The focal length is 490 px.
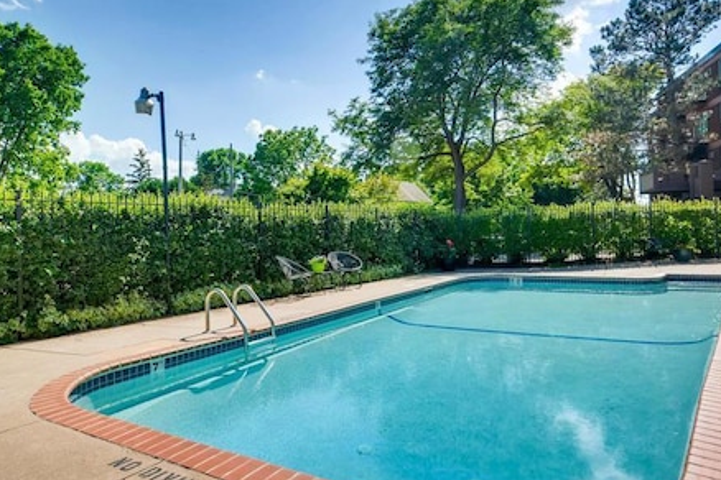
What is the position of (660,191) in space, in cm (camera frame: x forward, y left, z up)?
(3347, -2162, 353)

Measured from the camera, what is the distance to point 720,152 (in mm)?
29943

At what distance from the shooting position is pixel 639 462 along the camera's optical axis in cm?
365

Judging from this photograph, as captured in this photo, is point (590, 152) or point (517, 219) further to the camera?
point (590, 152)

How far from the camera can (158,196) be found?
9287mm

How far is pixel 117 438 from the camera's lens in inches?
138

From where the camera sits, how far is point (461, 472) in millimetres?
3710

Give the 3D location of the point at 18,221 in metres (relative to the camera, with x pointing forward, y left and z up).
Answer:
(7.27, 4.88, 0.30)

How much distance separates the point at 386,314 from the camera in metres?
10.1

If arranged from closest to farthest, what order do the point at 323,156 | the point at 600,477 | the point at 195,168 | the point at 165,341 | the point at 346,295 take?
the point at 600,477
the point at 165,341
the point at 346,295
the point at 323,156
the point at 195,168

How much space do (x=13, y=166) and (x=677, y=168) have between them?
1437 inches

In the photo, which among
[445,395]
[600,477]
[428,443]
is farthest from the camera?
[445,395]

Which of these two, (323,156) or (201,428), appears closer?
(201,428)

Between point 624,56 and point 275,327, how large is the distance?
31.8m

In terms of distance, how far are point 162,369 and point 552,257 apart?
14519 mm

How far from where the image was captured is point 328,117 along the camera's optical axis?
83.9 ft

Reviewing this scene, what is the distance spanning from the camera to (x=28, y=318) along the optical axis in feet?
23.6

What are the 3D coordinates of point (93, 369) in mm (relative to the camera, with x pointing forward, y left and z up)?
(5323, 2775, -1332)

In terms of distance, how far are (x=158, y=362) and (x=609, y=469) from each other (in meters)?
4.84

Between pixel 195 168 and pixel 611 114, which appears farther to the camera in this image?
pixel 195 168

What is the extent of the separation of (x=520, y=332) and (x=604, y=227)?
11.0 m

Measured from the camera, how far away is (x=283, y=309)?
9136mm

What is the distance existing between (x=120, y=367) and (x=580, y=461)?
4.67m
